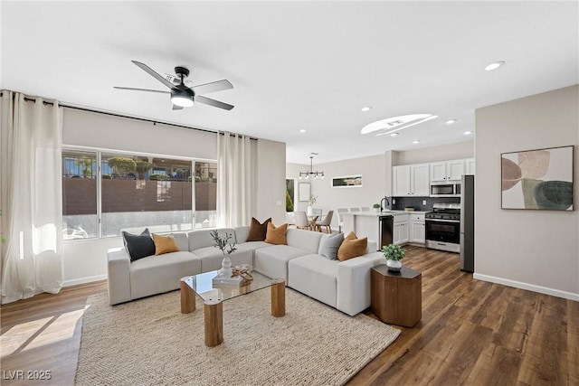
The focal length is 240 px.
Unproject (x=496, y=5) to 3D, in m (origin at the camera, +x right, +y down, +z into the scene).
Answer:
(1.50, -1.36, 1.72)

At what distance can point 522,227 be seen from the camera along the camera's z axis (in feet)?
10.9

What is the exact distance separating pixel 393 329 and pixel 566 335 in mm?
1602

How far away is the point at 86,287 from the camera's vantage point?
3.52 metres

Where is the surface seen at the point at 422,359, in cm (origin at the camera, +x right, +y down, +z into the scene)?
(109, 137, 194)

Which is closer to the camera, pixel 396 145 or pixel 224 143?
pixel 224 143

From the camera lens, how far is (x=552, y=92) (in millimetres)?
3109

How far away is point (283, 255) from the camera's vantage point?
3.58m

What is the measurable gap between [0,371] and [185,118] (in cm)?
368

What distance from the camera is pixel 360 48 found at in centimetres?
221

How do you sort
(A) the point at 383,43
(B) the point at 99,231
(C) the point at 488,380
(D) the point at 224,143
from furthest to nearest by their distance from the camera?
(D) the point at 224,143 > (B) the point at 99,231 > (A) the point at 383,43 > (C) the point at 488,380

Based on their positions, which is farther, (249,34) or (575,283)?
(575,283)

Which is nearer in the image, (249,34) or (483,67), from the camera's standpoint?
(249,34)

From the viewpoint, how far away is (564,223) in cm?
305

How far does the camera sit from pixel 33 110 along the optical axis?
332cm

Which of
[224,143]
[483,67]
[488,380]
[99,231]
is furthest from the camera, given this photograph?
[224,143]

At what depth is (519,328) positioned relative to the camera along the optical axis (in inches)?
93.5

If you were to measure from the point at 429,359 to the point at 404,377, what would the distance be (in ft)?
1.13

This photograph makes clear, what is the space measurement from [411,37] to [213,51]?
1790mm

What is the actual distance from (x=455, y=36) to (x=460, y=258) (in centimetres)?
410

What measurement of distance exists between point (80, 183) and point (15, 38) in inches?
93.2

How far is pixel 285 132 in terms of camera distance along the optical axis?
5195 millimetres

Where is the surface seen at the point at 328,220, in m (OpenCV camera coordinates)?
(1.22, 0.84, 7.34)
